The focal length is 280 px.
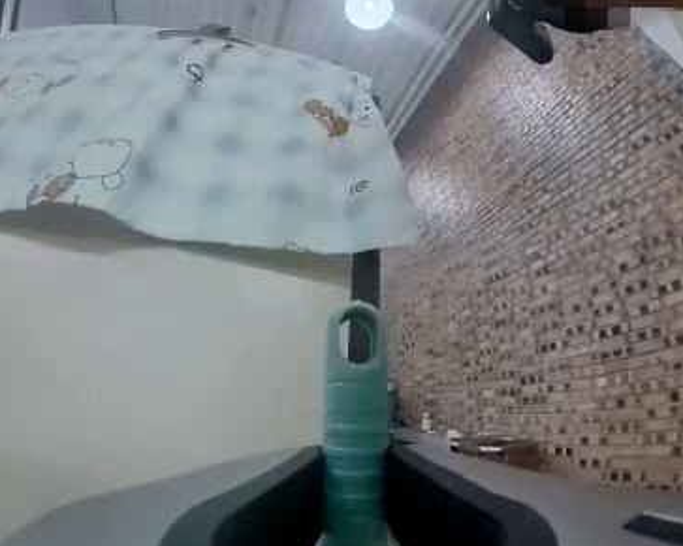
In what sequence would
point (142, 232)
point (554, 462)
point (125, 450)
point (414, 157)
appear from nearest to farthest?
point (125, 450) < point (142, 232) < point (554, 462) < point (414, 157)

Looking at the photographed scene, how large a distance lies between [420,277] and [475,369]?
1.339m

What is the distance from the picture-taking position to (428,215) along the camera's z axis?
10.769 ft

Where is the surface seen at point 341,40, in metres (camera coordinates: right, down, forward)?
(-0.044, -3.485, 3.655)

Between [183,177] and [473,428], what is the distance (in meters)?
2.359

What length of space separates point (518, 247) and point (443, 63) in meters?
3.335

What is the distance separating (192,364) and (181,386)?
0.021m

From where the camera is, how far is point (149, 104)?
27.5 cm

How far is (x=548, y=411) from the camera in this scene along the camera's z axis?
4.385 feet

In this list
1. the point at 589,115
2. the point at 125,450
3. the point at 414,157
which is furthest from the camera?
the point at 414,157

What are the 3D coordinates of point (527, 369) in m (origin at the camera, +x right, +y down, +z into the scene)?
(1.217, 0.622, 1.570)

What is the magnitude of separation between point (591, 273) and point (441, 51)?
12.908 ft

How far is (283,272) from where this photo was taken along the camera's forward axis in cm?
27.4

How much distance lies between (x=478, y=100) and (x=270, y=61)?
3.166 metres

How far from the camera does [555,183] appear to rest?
1649mm

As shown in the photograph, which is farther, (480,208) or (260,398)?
(480,208)

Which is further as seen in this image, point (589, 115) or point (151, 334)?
point (589, 115)

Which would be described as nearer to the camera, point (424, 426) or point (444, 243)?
point (424, 426)

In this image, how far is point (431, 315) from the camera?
278.9cm

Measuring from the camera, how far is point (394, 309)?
11.830ft

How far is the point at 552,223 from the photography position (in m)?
1.641

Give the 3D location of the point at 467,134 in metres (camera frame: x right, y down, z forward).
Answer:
(1.346, -1.532, 2.791)

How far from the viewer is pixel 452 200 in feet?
9.344
